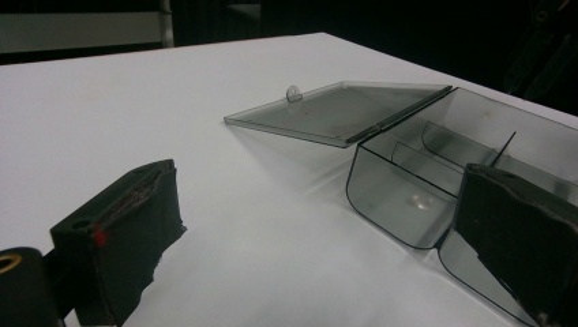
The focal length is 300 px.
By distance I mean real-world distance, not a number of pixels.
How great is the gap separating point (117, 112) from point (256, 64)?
19.9 cm

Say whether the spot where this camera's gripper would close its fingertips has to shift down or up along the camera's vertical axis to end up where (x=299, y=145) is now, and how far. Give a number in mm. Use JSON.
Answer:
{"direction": "up", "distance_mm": 23}

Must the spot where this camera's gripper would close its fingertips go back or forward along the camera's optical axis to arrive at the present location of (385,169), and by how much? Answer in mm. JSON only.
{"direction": "forward", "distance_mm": 45}

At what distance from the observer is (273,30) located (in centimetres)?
135.8

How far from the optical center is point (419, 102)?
23.2 cm

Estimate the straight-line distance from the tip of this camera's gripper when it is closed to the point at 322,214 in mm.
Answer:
73

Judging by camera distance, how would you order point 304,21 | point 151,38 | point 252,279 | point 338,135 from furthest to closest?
point 151,38 → point 304,21 → point 338,135 → point 252,279

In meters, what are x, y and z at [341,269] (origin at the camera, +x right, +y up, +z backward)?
(0.027, -0.054, -0.152)

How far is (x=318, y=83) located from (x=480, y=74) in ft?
1.547

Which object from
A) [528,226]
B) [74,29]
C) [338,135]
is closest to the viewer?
[528,226]

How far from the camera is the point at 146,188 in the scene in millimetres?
77

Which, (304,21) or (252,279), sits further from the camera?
(304,21)

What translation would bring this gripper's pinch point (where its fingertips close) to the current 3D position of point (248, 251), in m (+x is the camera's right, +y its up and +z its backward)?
(-0.030, -0.038, -0.040)

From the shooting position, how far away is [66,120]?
23.0 centimetres

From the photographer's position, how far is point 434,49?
70.5 cm

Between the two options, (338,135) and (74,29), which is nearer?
(338,135)

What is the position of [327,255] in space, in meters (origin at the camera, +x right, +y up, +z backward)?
(0.021, -0.049, -0.158)

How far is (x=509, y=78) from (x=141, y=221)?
235 millimetres

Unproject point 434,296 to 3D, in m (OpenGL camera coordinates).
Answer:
(0.072, -0.066, -0.145)

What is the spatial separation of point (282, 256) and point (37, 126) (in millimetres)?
210

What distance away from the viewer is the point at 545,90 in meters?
0.194

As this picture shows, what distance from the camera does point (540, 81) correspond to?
193mm

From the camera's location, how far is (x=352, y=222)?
0.589 feet

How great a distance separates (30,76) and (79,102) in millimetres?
78

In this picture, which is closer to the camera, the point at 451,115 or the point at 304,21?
the point at 451,115

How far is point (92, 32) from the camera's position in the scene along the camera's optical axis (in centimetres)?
152.6

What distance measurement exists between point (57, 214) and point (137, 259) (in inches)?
4.73
